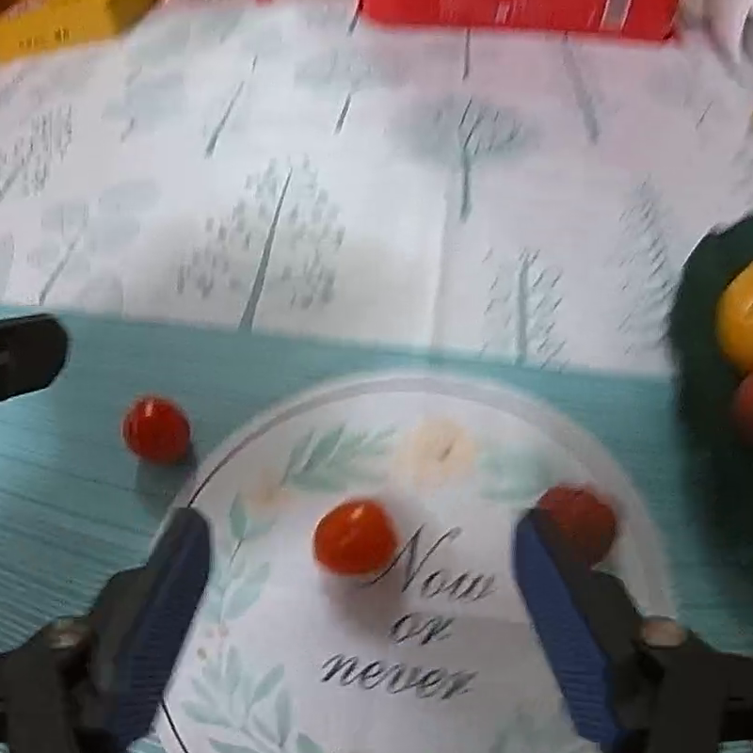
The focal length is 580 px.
<question>To bring the red tomato at (x=356, y=536) to the dark green dish at (x=699, y=294), should the robot move it toward the left or the right side of the image?
1) right
2) left</question>
<answer>1</answer>
<question>Select farther or closer: relative to the camera, which way must the dark green dish at (x=699, y=294) move to reach the yellow box at (x=69, y=16)?
1) closer
2) farther</question>
<answer>2</answer>
<question>Against the dark red fruit at (x=582, y=517), is the yellow box at (x=69, y=16) nearer to or farther from the camera? Select closer or farther.
1) closer
2) farther</question>
<answer>2</answer>
<question>Looking at this image, is the red tomato at (x=356, y=536) too wide for a gripper whose fingers open to 0.01 m?
1) Yes
2) No</question>
<answer>1</answer>
<question>Going by the picture alone, is the dark green dish at (x=699, y=294) up or down from the red tomato at (x=356, y=536)? Select one.
1) down
2) up</question>
<answer>2</answer>
